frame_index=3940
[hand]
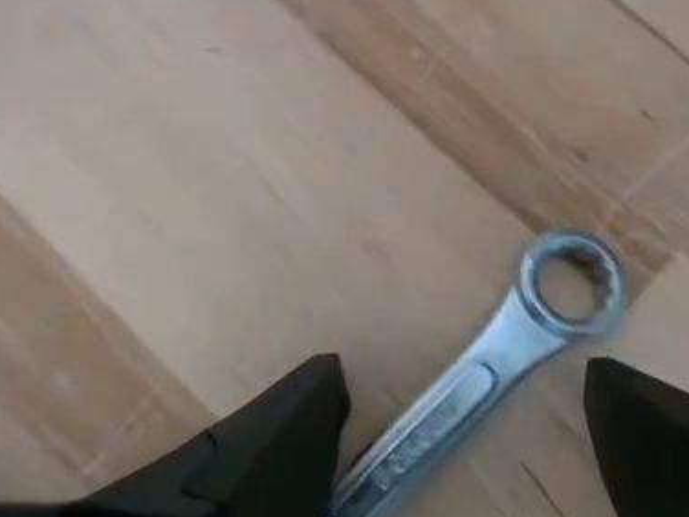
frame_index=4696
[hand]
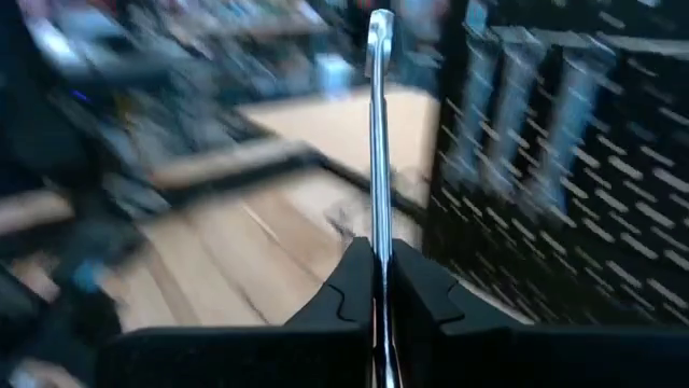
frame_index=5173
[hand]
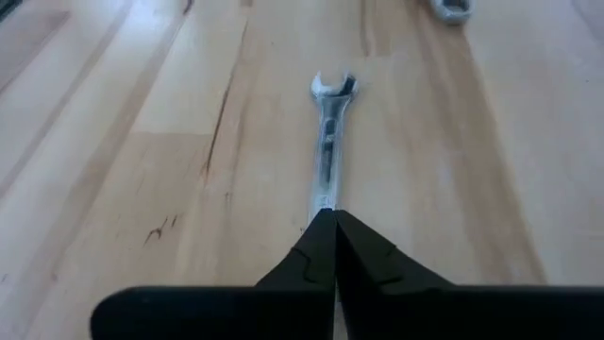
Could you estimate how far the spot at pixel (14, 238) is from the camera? Approximately 4.5 inches.
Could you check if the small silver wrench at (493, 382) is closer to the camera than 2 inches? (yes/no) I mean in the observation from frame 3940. No.
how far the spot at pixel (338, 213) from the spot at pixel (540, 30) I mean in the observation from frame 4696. Approximately 13.6 inches.
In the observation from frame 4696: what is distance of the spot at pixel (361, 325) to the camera Approximately 2.3 inches.
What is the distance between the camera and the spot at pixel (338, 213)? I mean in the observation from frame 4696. Approximately 20.7 inches.
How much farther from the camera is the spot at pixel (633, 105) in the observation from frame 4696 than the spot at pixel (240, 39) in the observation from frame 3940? 4.1 inches.
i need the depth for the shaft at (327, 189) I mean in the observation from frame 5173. Approximately 4.6 inches.
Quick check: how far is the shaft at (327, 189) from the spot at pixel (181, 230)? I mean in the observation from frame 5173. Approximately 2.2 inches.
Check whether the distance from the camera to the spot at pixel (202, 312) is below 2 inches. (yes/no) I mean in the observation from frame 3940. No.
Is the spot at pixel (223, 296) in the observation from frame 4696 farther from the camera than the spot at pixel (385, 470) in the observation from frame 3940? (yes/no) Yes.
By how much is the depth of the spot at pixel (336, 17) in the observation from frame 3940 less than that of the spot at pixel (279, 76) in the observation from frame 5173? 1.2 inches.
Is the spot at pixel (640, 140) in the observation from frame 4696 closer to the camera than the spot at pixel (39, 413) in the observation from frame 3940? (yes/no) No.
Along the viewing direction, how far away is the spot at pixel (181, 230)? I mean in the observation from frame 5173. Approximately 4.4 inches.
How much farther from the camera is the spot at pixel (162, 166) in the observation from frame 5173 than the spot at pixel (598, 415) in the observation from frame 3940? 1.3 inches.
